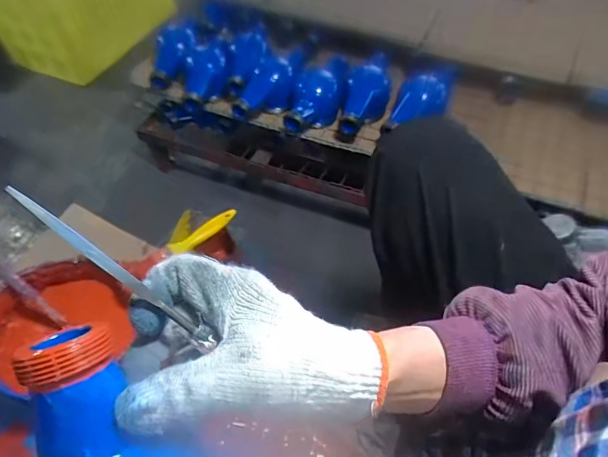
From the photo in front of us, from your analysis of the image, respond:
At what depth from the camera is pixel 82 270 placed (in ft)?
1.803

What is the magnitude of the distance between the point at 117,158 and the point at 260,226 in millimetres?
402

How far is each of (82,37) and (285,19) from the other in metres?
0.607

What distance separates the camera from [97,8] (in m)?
1.103

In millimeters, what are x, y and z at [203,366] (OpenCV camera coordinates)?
(-50, 68, 220)

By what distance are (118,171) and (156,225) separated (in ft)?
0.516

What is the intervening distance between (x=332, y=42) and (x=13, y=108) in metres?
1.037

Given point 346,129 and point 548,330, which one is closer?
point 548,330

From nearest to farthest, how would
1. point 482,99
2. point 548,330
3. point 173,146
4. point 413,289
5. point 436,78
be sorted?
point 548,330, point 413,289, point 436,78, point 482,99, point 173,146

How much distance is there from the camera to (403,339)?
0.262 metres

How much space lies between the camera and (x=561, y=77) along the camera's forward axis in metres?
0.743

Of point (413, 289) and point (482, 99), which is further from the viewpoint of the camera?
point (482, 99)

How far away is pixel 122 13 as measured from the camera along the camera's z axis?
110.6 centimetres

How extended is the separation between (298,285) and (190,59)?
499 mm

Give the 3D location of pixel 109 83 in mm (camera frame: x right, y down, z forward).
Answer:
(-564, -418, 1287)

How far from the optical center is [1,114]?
1.371 meters

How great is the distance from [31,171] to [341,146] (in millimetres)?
726

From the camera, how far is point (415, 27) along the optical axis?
790mm

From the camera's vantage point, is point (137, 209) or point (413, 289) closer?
point (413, 289)

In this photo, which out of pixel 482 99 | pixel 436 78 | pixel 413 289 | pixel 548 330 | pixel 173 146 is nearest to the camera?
pixel 548 330

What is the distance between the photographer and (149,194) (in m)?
1.061

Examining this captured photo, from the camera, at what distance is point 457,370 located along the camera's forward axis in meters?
0.270

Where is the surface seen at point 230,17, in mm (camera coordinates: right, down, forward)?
(-168, -480, 1014)
